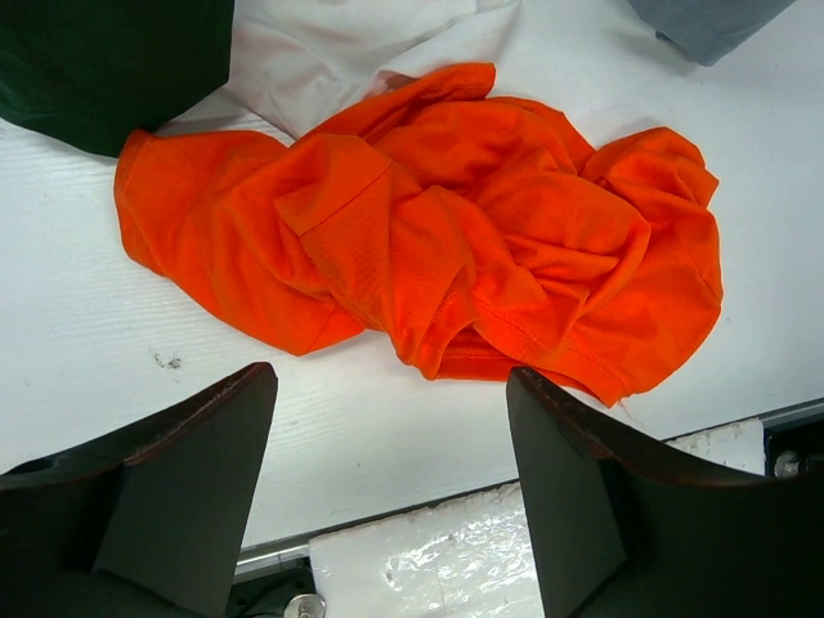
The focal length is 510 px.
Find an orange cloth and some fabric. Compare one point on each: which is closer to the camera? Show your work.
Orange cloth: at (444, 218), depth ≈ 27.4 cm
Fabric: at (93, 70), depth ≈ 23.3 cm
Depths: 23.3 < 27.4
Closer: fabric
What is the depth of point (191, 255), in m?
0.279
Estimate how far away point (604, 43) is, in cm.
37.2
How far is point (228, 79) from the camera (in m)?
0.279
